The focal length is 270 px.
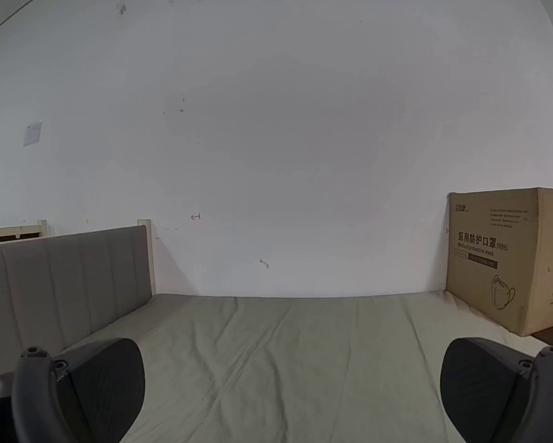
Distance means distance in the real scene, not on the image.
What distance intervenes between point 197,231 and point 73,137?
3.397 ft

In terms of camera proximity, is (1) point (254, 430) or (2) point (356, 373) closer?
(1) point (254, 430)

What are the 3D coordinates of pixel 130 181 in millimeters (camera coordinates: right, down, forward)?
(-782, -211, 1285)

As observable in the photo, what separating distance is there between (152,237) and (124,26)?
136.7 cm

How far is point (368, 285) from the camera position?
1.211 m

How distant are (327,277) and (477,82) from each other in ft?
4.529

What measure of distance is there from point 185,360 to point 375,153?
3.735 feet

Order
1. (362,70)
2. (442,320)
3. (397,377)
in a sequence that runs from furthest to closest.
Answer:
(362,70), (442,320), (397,377)

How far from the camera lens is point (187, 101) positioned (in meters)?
1.244

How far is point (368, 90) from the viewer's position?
116.5cm

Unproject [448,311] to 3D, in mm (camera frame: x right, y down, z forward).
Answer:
(692, 370, 897)

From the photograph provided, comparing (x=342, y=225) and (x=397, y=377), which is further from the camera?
(x=342, y=225)

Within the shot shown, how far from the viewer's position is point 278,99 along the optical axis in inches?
47.56

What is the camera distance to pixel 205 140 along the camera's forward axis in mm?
1247

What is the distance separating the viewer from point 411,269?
1190 millimetres

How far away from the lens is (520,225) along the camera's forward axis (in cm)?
64.6

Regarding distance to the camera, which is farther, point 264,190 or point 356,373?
point 264,190

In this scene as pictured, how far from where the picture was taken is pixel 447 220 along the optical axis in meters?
1.161

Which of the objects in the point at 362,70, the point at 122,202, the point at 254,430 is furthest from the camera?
the point at 122,202

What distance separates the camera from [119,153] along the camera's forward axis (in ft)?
4.205

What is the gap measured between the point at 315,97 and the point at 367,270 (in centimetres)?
87.2

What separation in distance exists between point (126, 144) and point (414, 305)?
1.630 meters

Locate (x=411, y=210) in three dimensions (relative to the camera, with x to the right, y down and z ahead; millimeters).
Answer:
(648, -53, 1178)
